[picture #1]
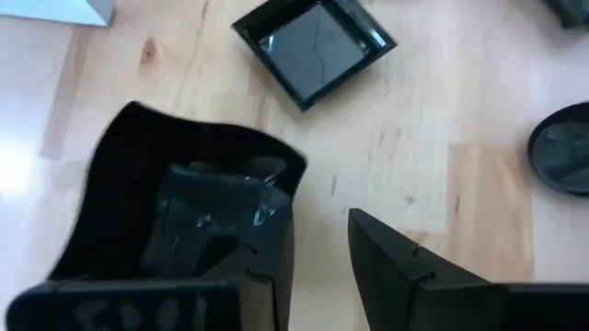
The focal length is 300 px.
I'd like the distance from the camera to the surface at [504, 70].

16.2cm.

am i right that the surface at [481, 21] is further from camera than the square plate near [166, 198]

Yep.

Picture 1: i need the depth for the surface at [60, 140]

16.0cm.

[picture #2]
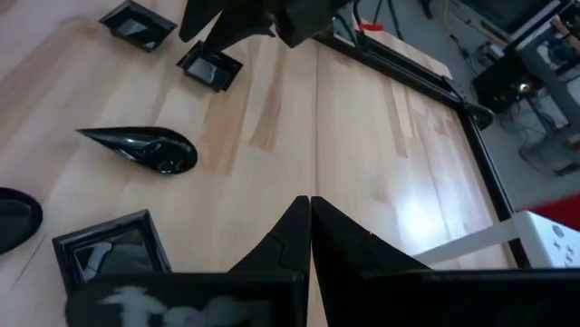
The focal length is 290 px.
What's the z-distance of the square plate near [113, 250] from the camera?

21.5cm.

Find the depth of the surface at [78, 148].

25.0cm.

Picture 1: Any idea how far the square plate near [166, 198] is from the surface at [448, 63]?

16.4cm.

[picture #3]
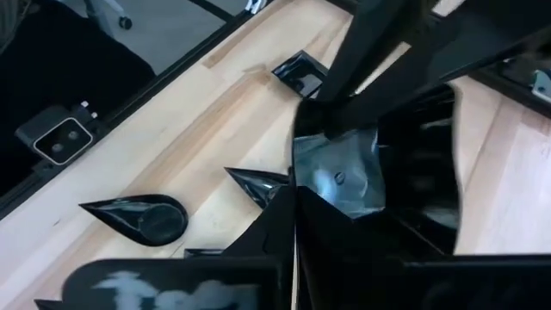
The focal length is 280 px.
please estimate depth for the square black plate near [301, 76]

37.3cm.

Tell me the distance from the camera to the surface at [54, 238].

26.5cm.

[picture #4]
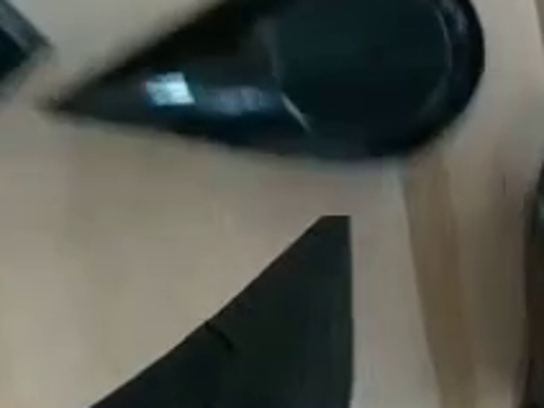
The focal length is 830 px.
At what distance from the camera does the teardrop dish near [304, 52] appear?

17.4cm.

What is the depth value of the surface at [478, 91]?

19.7cm.

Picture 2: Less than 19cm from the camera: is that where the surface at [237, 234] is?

Nope.

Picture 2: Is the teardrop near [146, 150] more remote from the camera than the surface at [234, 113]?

Nope.

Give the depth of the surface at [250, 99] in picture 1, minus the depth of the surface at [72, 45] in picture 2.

-13.8cm.

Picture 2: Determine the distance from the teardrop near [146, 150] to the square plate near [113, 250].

8.8cm.

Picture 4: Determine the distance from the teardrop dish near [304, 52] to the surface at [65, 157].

5.4cm.

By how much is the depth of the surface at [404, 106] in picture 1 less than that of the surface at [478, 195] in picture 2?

33.7cm.

